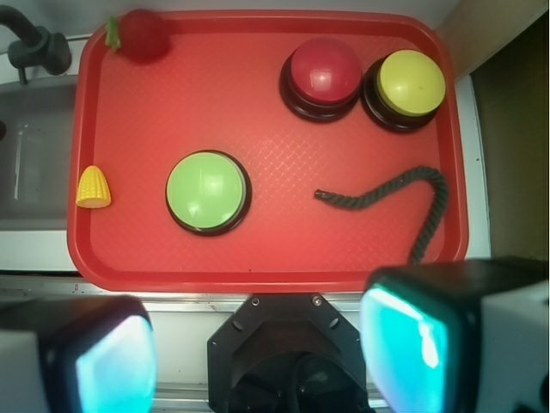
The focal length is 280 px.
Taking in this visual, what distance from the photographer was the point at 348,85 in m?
0.27

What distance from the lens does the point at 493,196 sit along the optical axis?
29.1cm

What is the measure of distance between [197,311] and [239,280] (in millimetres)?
55

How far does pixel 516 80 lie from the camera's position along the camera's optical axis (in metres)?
0.25

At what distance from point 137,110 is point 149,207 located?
0.350ft

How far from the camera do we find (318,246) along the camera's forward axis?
0.29 meters

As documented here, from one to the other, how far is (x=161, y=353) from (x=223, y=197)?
0.566 ft

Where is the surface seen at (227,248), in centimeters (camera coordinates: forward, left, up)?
(29.1, 3.5, -3.8)

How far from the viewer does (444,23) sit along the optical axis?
299mm

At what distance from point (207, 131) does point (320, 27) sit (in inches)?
6.81

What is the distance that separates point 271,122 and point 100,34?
0.710ft

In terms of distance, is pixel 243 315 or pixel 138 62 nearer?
pixel 243 315

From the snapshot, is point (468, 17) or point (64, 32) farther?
point (64, 32)

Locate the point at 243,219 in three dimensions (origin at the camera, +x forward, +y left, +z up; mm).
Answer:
(291, 18, -9)

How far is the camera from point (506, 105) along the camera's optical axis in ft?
0.87

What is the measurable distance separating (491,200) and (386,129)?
141 millimetres

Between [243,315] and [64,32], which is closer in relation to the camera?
[243,315]

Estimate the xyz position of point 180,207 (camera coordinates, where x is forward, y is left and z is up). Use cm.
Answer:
(26.2, 7.4, 0.3)

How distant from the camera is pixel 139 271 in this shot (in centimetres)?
28.8

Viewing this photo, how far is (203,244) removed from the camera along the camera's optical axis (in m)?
0.29

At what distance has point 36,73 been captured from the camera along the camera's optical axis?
305 millimetres
